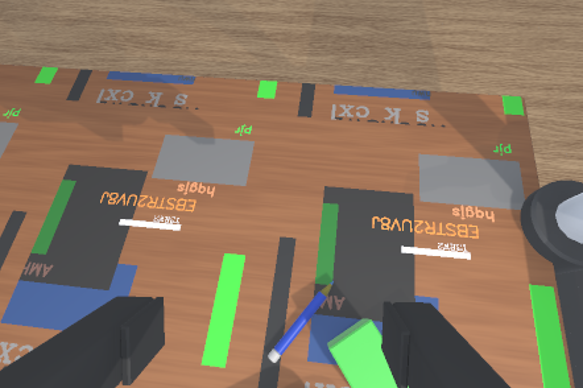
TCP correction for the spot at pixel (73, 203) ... Left: 256 mm, then up: 13 mm.
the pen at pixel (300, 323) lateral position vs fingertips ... Right: 3 mm.
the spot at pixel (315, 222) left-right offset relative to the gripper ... Right: 19 mm.
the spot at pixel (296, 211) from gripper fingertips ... 235 mm.
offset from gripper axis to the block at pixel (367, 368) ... Right: 55 mm, then down: 98 mm.
